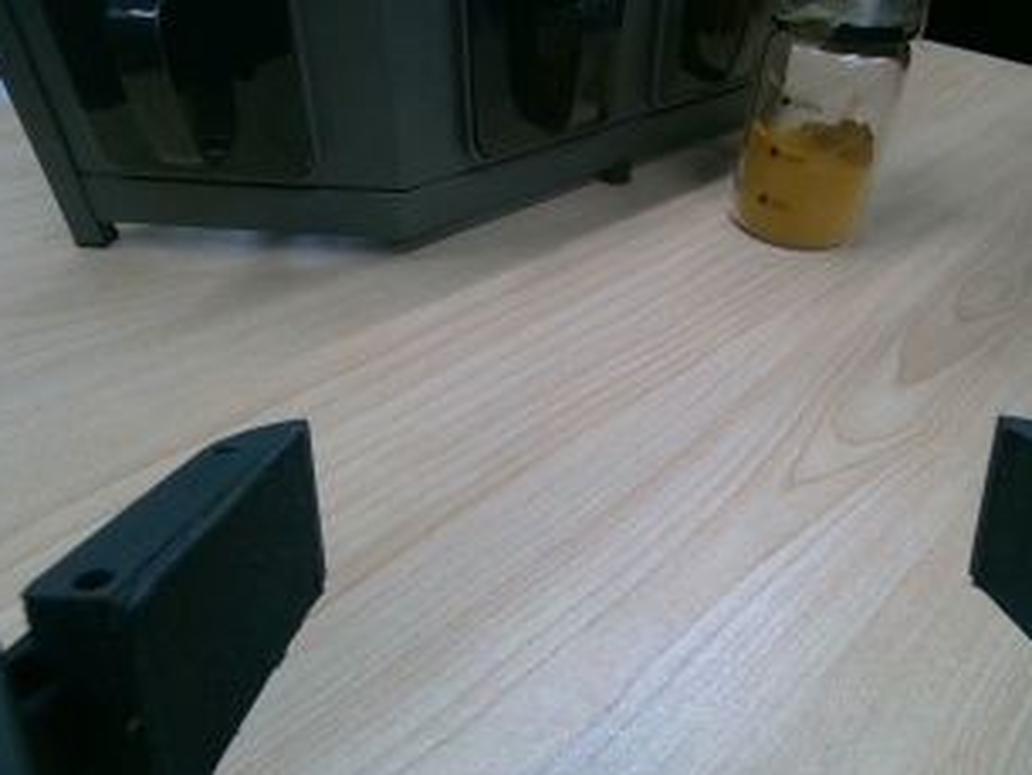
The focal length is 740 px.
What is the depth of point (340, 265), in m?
0.305
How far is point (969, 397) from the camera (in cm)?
25.2
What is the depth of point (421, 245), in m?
0.323
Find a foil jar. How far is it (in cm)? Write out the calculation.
Pixel: (823, 126)
Edge pixels: (755, 98), (886, 132)
Apparent span = √((886 - 755)² + (132 - 98)²) = 135 px
Physical span ≈ 5.6 cm
Depth = focal length × physical span / apparent span = 740 × 5.6 / 135 = 30.7 cm
